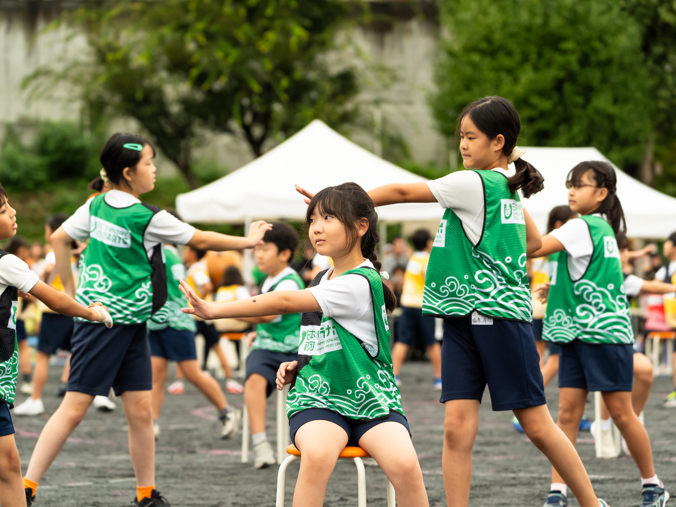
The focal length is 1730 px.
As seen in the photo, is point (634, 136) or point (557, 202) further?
point (634, 136)

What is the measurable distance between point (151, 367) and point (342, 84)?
38.0 metres

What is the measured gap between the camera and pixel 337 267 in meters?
6.57

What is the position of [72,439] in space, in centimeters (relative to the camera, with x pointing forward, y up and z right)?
(1372, -148, -211)

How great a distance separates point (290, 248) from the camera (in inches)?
450

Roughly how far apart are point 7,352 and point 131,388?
1.75 metres

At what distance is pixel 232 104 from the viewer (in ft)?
147

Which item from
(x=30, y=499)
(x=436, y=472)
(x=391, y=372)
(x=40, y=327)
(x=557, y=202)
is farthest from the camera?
(x=557, y=202)

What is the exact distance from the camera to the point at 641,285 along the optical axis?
11.1 m

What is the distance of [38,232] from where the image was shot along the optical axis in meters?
47.2

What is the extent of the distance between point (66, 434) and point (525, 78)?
107 ft

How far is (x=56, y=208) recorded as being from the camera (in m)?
48.3

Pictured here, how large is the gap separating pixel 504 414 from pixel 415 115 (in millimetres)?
37474

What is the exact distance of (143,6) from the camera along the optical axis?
45.1 m

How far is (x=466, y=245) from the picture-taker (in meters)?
6.93

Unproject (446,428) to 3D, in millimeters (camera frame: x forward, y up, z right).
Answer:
(7041, -712, 444)

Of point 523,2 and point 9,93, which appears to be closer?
point 523,2

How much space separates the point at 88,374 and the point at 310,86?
120ft

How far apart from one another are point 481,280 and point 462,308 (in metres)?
0.13

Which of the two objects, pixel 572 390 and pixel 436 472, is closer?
pixel 572 390

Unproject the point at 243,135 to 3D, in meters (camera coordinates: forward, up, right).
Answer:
(48.86, 3.32, -2.66)

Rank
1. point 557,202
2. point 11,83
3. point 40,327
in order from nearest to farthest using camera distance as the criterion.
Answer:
point 40,327 < point 557,202 < point 11,83

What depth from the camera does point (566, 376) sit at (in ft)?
29.8
